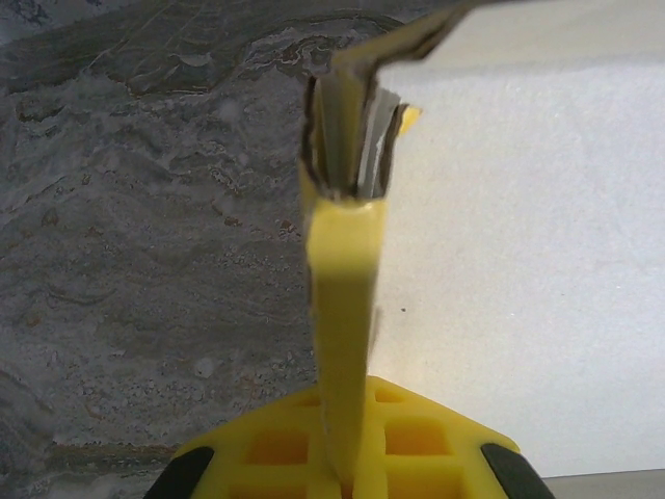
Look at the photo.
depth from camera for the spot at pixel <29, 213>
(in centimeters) 28.1
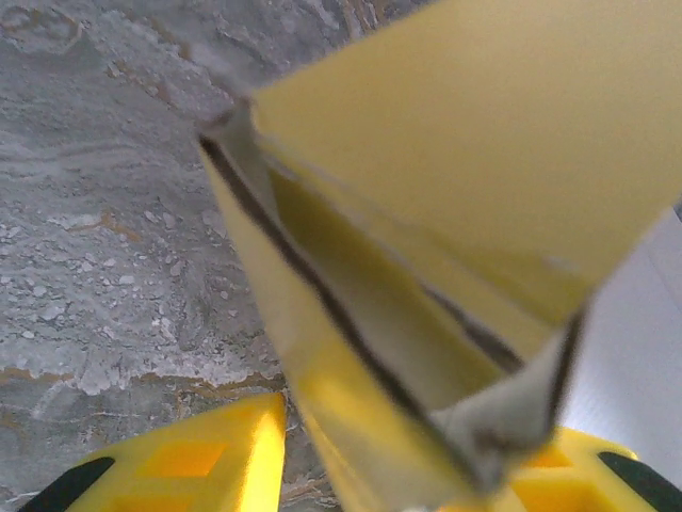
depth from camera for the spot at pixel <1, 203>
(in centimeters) 12.8
